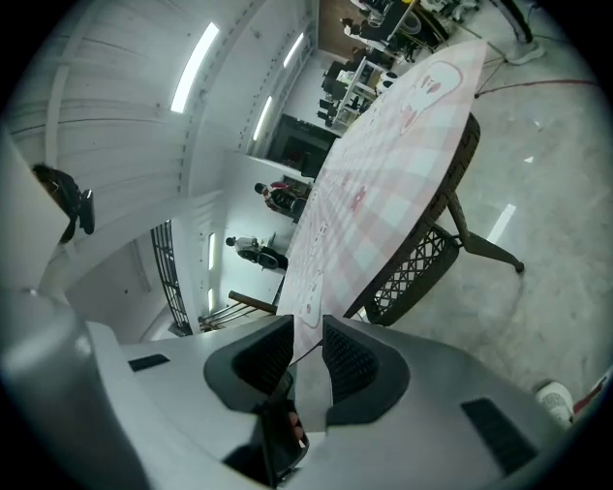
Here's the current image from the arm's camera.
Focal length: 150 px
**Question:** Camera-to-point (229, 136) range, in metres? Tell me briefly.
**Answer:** 2.37 meters, roughly.

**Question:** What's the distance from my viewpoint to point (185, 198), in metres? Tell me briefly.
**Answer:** About 1.99 meters from the camera.

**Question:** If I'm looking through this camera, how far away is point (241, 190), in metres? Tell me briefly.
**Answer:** Depth: 3.05 meters.

